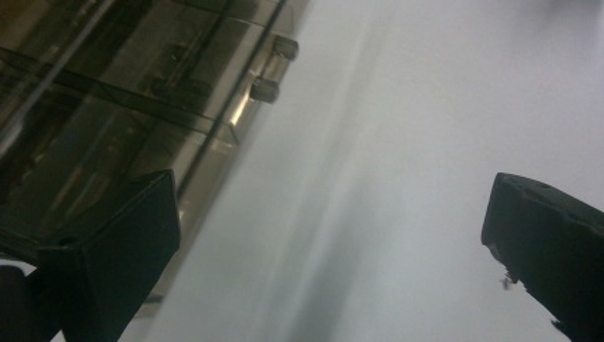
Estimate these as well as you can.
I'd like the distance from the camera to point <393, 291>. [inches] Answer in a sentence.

The camera sees point <393, 291> at a depth of 7.1in.

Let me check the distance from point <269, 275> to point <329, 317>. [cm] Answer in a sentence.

Between point <269, 275> and point <329, 317>, the distance is 4.2cm.

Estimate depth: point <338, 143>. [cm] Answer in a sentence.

The range from the camera to point <338, 143> is 21.7cm.

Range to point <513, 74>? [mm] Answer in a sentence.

From where the picture was taken, point <513, 74> is about 231mm away.

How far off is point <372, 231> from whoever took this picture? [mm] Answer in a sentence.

In camera coordinates, point <372, 231> has a depth of 193mm.

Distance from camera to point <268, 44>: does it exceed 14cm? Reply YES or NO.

YES.

